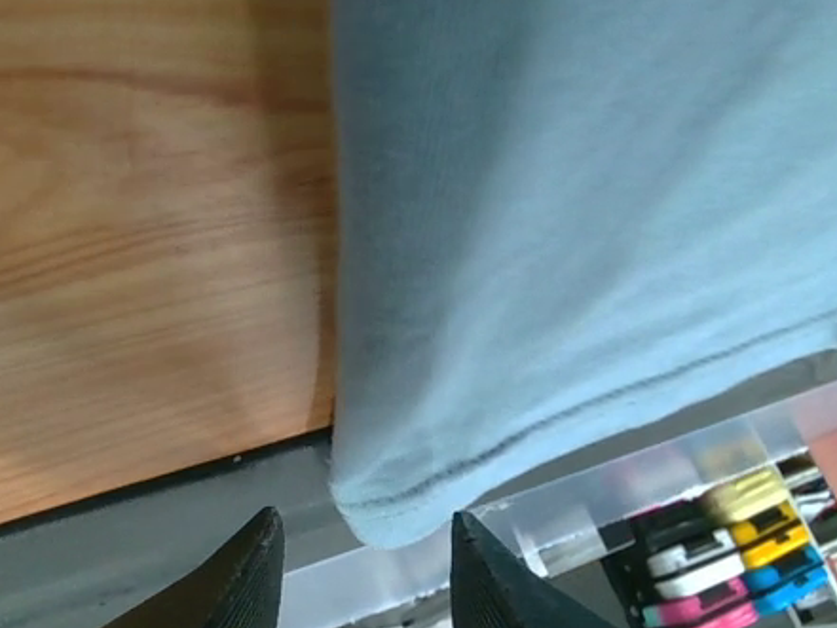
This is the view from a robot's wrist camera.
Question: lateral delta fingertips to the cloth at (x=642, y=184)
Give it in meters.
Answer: Right: 0.032 meters.

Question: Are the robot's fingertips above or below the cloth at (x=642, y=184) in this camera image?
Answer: Below.

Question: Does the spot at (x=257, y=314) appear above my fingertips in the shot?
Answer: Yes.

